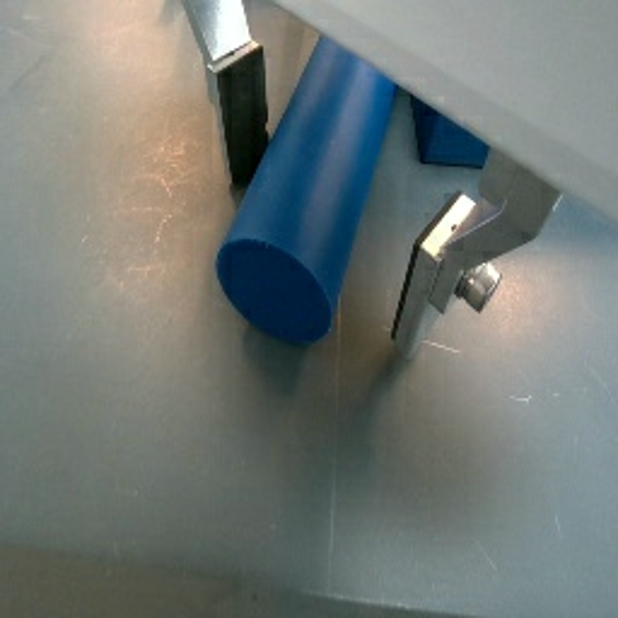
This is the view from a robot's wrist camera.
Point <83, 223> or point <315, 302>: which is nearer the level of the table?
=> It's point <83, 223>.
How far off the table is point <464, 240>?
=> It's 1.8 inches up.
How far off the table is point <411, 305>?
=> Its height is 0.7 inches.
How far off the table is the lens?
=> It's 4.8 inches up.
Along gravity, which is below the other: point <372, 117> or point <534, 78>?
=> Point <372, 117> is lower.
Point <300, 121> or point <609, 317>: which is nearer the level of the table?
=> Point <609, 317> is lower.
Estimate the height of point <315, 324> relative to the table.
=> It's 0.7 inches up.
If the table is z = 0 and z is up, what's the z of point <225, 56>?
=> It's 1.4 inches up.
